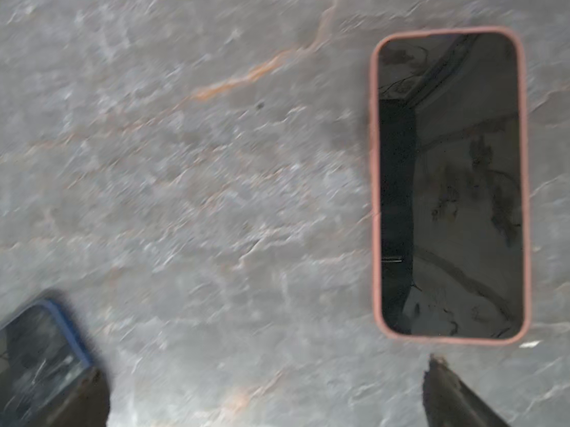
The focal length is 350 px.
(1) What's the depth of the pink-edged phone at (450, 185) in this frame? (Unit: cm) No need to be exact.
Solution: About 18 cm.
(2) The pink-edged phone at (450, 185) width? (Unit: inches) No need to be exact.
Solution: 3 in wide.
